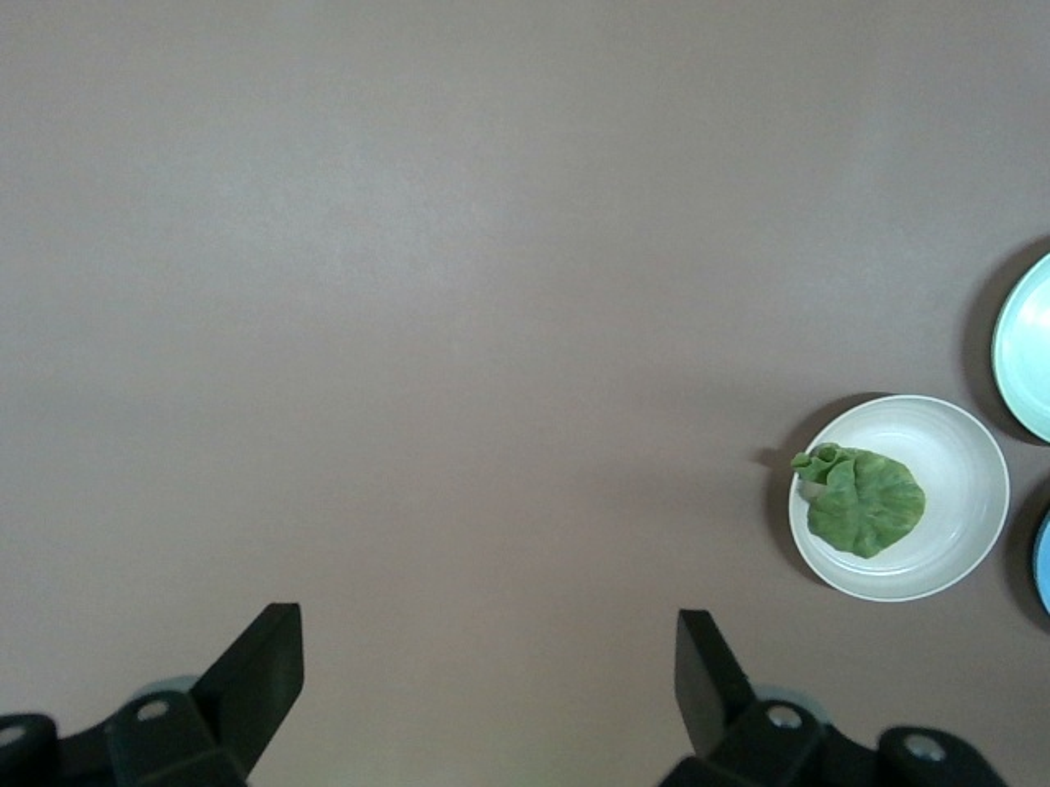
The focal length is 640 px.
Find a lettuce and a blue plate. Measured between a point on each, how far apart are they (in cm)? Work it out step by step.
Lettuce: pixel (865, 499), depth ≈ 58.7 cm
Blue plate: pixel (1022, 328), depth ≈ 56.4 cm
Gap in the image plane ≈ 20.3 cm
Depth gap = 58.7 − 56.4 = 2.3 cm
Straight-line distance = √(gap in the image plane² + depth gap²) = √(20.3² + 2.3²) = 20.4 cm
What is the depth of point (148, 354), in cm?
61.5
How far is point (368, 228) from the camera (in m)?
0.59
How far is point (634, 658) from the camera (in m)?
0.64
